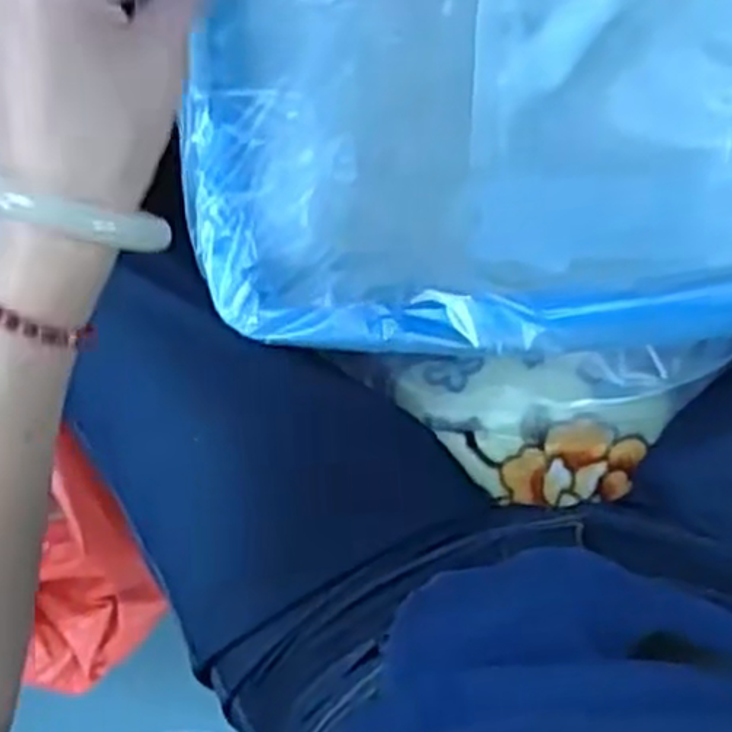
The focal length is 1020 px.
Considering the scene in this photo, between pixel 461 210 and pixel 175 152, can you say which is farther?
pixel 461 210

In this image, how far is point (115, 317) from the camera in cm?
57.8

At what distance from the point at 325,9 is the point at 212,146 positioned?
10.9cm

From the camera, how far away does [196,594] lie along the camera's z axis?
0.586 meters

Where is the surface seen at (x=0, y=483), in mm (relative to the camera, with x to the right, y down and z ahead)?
(-127, 41, 357)

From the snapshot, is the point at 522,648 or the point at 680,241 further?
the point at 680,241

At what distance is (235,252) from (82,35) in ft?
0.765

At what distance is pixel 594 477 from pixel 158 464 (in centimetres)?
26.6

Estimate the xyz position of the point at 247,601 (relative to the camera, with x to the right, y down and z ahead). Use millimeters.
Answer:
(-68, 135, 577)

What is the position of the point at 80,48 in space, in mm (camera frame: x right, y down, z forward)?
(-90, -100, 331)

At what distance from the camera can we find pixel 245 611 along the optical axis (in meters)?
0.577

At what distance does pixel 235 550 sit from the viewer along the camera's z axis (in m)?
0.579

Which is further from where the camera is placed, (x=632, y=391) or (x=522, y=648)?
(x=632, y=391)

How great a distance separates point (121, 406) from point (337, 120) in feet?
0.687

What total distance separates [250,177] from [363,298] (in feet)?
0.298

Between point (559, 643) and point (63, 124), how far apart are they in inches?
10.93

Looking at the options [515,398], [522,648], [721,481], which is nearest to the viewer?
[522,648]

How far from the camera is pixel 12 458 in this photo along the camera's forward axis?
35.5cm

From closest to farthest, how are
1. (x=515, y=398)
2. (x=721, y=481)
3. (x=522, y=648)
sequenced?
(x=522, y=648)
(x=721, y=481)
(x=515, y=398)

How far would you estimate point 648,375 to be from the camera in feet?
2.003

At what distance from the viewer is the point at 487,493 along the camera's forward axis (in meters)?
0.636

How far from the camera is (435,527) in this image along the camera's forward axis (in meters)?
0.579

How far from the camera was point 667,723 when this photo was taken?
265 mm
